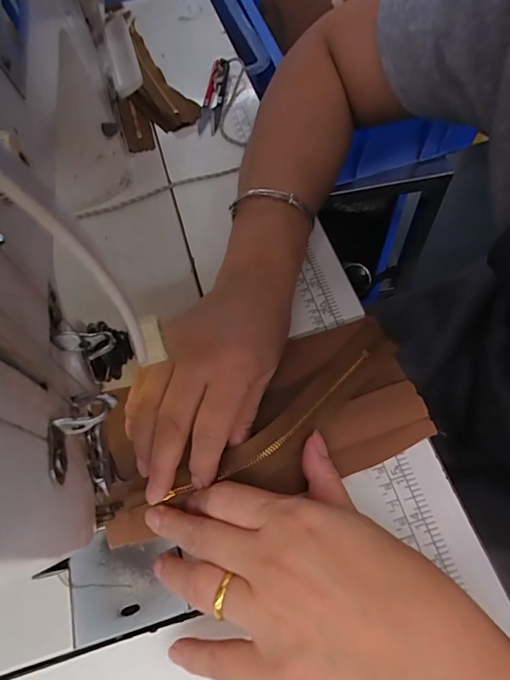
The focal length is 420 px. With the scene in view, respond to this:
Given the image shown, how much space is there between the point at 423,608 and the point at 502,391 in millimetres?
307

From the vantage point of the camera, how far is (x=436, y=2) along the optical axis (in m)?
0.260

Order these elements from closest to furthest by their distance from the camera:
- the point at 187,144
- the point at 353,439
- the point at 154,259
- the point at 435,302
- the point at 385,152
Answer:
1. the point at 353,439
2. the point at 154,259
3. the point at 187,144
4. the point at 435,302
5. the point at 385,152

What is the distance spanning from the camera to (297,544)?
0.641 feet

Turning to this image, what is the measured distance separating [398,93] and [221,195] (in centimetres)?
16.2

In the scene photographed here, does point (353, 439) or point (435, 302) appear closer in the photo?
point (353, 439)

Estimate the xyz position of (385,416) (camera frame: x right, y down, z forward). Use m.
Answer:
(0.083, 0.048, 0.268)

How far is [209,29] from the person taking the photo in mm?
552

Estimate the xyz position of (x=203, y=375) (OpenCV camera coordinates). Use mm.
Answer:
(-29, 20, 236)

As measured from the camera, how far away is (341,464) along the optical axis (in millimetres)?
262

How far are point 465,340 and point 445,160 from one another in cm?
44.3

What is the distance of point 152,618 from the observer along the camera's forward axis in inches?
9.30

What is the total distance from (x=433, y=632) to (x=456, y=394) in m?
0.312

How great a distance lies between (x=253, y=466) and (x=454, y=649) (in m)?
0.128

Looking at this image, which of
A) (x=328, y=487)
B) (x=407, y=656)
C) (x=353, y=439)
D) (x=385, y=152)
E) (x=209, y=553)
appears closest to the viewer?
(x=407, y=656)

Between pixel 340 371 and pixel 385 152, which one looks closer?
pixel 340 371

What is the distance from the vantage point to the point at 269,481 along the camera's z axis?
0.257 metres

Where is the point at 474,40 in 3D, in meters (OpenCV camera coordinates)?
(0.134, -0.182, 0.258)

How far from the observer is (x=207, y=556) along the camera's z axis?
210 mm

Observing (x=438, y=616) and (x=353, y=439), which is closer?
(x=438, y=616)

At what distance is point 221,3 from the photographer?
0.566 m

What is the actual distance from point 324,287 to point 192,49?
443 mm

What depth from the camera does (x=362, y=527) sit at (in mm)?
205
